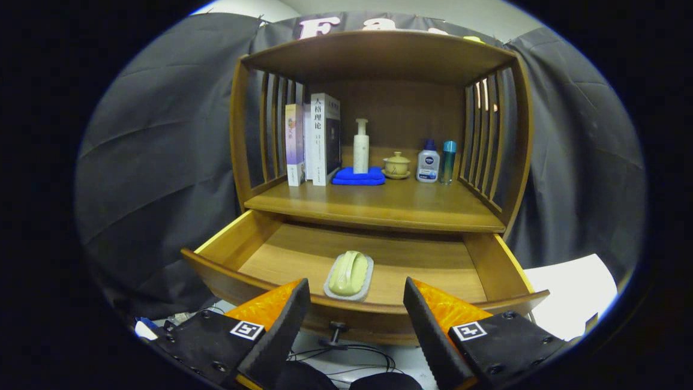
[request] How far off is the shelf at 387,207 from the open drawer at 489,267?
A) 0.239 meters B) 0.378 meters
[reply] A
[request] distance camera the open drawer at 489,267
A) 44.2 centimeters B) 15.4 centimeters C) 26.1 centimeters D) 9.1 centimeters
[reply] C
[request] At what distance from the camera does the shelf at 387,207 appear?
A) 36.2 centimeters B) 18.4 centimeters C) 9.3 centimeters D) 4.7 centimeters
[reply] A
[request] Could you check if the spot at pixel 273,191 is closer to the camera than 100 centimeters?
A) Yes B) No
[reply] A
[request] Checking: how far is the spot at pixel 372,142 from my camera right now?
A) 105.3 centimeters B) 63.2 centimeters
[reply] B
